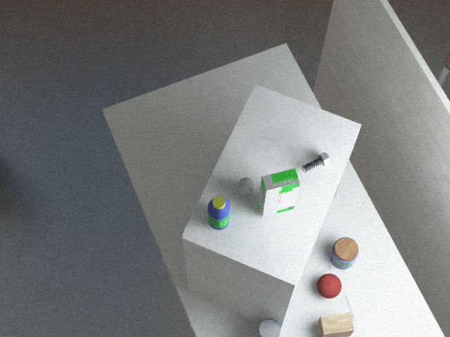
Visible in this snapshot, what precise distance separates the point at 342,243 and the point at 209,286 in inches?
17.33

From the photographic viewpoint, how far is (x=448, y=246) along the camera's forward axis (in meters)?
2.567

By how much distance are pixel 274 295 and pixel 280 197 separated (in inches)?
12.32

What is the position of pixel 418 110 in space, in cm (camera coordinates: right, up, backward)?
(59.0, 17.7, -240.5)

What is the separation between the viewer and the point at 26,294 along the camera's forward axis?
3.407m

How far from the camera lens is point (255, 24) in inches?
157.10

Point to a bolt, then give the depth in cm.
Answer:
(318, 161), 204.6 cm

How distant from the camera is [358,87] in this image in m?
2.800

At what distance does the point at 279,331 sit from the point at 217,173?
54.0 centimetres

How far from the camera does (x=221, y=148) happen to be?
8.711ft

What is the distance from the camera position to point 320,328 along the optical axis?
2374 mm

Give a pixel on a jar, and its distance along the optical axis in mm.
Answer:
(344, 253), 2405 mm

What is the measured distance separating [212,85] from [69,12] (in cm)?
154.3

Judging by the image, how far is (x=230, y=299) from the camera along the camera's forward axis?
7.577 feet

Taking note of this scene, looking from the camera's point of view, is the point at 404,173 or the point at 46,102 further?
the point at 46,102

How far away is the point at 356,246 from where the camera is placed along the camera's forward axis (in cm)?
241.5

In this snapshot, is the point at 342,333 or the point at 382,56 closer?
the point at 342,333

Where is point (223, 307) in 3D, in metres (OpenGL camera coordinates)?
(-0.005, -0.428, -2.430)
